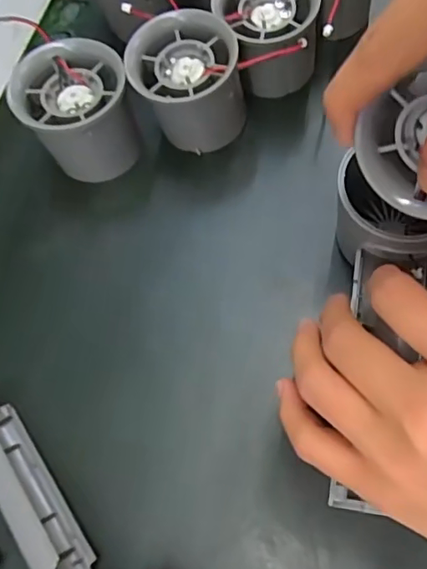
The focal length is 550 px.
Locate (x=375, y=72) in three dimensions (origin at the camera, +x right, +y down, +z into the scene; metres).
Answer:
(0.051, -0.066, 0.161)

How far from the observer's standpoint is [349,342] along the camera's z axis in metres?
0.195

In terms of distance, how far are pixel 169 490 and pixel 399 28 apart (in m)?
0.200

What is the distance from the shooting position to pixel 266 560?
233 millimetres

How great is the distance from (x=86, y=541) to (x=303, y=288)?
0.466 ft

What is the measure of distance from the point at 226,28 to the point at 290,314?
0.148 m

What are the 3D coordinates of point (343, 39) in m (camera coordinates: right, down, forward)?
(0.081, -0.152, 0.321)

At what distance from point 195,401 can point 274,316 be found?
0.054 m

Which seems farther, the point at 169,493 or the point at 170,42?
the point at 170,42

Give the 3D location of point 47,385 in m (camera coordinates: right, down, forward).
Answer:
(-0.074, 0.045, 0.269)

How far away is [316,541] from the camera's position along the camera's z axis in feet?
0.771

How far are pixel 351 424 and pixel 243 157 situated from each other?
0.173 metres

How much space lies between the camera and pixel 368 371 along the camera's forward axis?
18.4cm

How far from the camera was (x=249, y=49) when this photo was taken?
0.894ft

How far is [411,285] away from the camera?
0.618 ft

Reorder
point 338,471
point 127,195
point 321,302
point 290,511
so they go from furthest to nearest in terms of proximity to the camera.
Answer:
point 127,195 → point 321,302 → point 290,511 → point 338,471

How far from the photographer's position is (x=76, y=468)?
0.831 ft

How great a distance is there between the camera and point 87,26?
357 millimetres

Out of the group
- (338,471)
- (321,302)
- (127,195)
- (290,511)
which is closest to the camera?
(338,471)

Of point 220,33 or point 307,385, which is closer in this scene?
point 307,385

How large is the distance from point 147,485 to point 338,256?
0.136 metres

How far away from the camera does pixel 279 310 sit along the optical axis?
0.884 feet
